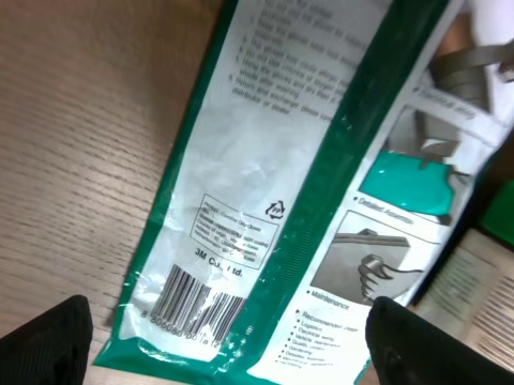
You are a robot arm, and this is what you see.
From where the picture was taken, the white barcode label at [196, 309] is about 16 cm away.
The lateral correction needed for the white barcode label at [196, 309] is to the left.
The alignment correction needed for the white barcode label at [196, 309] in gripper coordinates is 1 cm left and 5 cm down.
